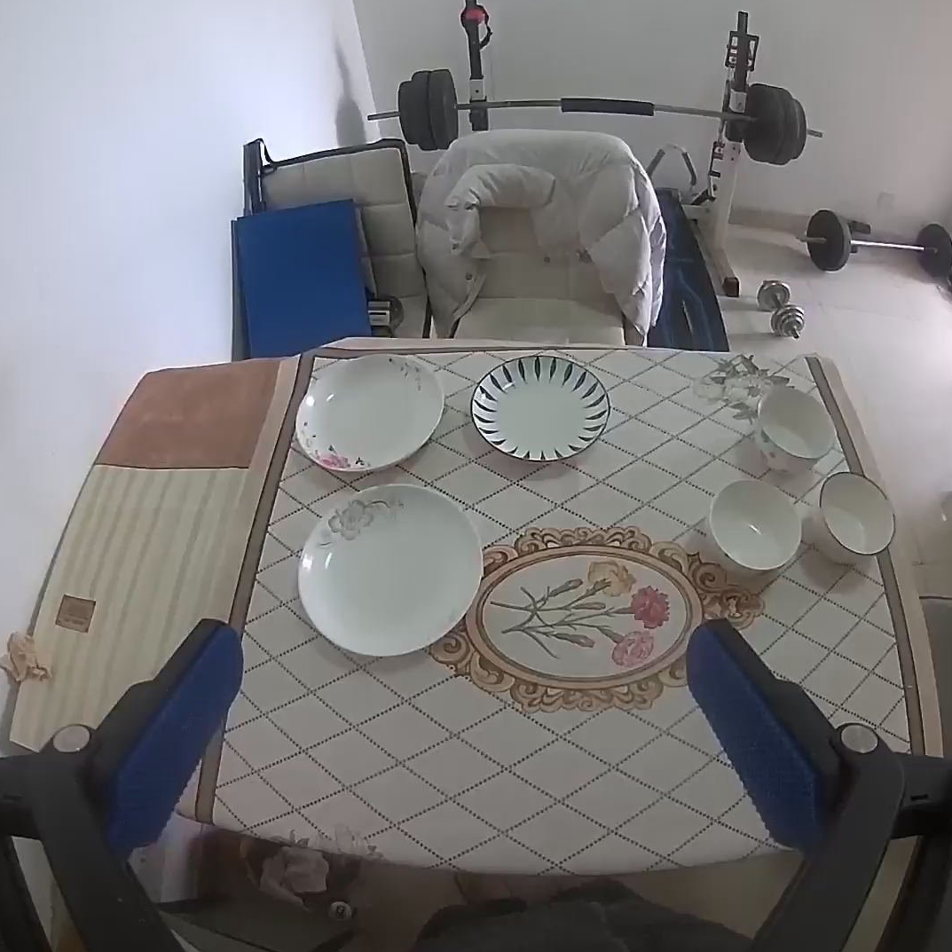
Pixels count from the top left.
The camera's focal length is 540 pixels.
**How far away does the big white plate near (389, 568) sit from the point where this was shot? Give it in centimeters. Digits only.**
60.9

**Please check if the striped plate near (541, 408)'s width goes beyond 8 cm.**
Yep.

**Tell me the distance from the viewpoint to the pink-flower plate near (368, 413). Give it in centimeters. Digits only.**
75.1

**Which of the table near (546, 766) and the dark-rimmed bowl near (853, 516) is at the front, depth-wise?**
table

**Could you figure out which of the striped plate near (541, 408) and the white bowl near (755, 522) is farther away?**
striped plate

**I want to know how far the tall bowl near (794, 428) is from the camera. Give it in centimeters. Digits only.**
65.0

